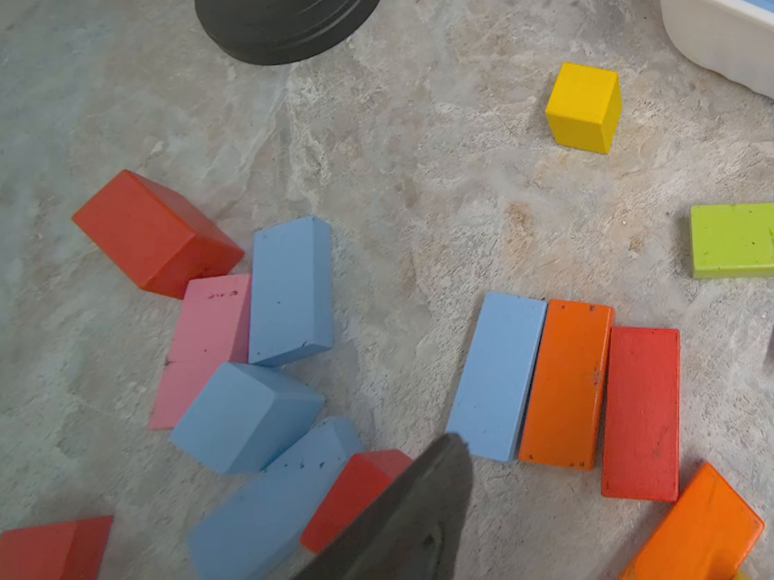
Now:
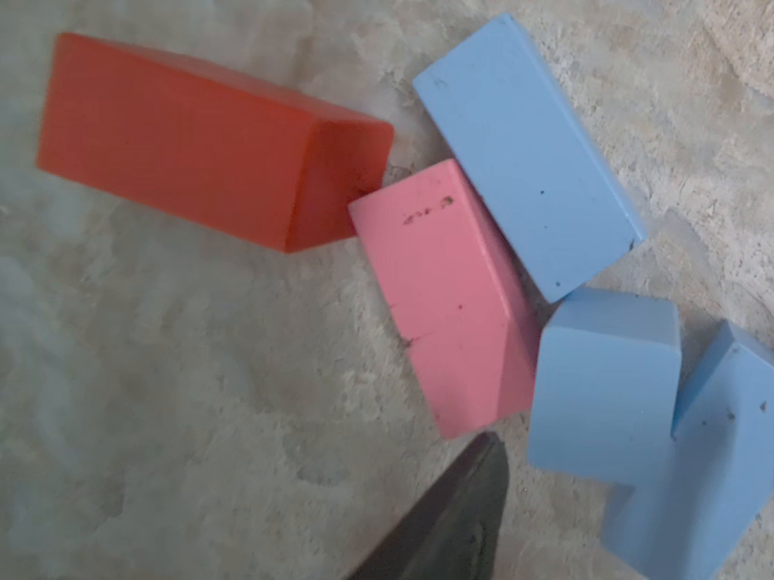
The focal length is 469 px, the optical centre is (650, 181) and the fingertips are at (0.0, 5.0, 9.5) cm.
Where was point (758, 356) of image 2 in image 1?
[334, 432]
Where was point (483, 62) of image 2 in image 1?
[287, 234]
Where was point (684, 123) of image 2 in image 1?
[379, 295]
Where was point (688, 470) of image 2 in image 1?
[259, 494]
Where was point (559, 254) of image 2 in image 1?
[268, 338]
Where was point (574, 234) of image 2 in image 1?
[280, 329]
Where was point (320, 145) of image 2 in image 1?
[191, 246]
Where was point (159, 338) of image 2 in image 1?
[53, 329]
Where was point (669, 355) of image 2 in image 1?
[270, 398]
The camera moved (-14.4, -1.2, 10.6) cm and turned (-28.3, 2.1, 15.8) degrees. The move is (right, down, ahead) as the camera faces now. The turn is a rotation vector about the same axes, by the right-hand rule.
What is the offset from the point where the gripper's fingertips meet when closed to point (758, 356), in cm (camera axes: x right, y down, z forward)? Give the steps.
Match in image 1: (334, 432)
Lens distortion: small
Without the rotation = (334, 432) rotated by (28.3, -2.1, -15.8) degrees = (401, 250)
Shift in x = 401 - 758 = -357 px
Pixels from centre = 401 - 650 = -249 px
Depth = (focal length * move right - pixels from centre * move ahead) / shift = (469 * (-14.4) - (-249) * 10.6) / (-357) = (-6753.6 - (-2639.4)) / (-357) = -4114.2 / (-357) = 11.5 cm
Right of the camera ≈ 2.7 cm
Down from the camera ≈ 4.0 cm
Offset = (right, down, depth) - fingertips = (2.7, 4.0, 11.5) - (0.0, 5.0, 9.5) = (2.7, -1.0, 2.0) cm
Between the fingers? no
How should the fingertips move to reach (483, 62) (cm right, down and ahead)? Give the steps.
Match in image 1: (287, 234)
Lens distortion: small
Without the rotation = (287, 234) rotated by (28.3, -2.1, -15.8) degrees = (250, 103)
Shift in x = 250 - 483 = -233 px
Pixels from centre = 250 - 650 = -400 px
Depth = (focal length * move right - pixels from centre * move ahead) / shift = (469 * (-14.4) - (-400) * 10.6) / (-233) = (-6753.6 - (-4240)) / (-233) = -2513.6 / (-233) = 10.8 cm
Right of the camera = (x - centre x) * depth / focal length = (483 - 650) * 10.8 / 469 = -3.8 cm
Down from the camera = (y - centre y) * depth / focal length = (62 - 181) * 10.8 / 469 = -2.7 cm
Offset = (right, down, depth) - fingertips = (-3.8, -2.7, 10.8) - (0.0, 5.0, 9.5) = (-3.8, -7.7, 1.3) cm
Between the fingers? no
